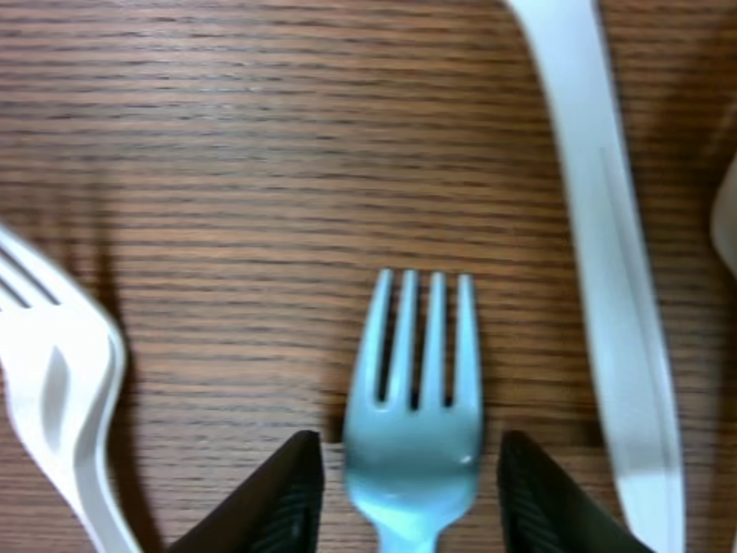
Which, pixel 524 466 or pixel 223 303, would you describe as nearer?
pixel 524 466

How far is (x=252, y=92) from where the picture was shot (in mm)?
87

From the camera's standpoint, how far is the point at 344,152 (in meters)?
0.088

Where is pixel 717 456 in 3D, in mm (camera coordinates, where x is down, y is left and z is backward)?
(37, -71, -94)

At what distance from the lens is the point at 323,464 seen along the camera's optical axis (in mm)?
107

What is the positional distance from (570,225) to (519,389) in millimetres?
34

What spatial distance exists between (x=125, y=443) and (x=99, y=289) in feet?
0.115

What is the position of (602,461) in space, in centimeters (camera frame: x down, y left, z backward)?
(3.8, -4.8, -9.8)

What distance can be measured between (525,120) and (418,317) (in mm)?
40

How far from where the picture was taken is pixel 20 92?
0.308 ft

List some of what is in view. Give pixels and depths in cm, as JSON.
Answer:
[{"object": "white fork", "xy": [56, 383], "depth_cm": 10.4}, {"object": "long white utensil", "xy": [608, 277], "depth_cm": 8.0}, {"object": "pale blue fork", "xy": [413, 452], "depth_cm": 9.2}, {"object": "table", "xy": [231, 183], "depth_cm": 9.3}]

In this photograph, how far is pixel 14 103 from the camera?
3.72 inches

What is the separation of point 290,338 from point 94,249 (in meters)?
0.041

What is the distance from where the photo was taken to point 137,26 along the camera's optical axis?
0.286 ft

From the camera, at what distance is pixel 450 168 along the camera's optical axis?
0.282ft

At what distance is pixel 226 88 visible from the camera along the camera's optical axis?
0.288ft

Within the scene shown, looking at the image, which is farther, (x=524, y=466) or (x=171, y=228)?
(x=171, y=228)
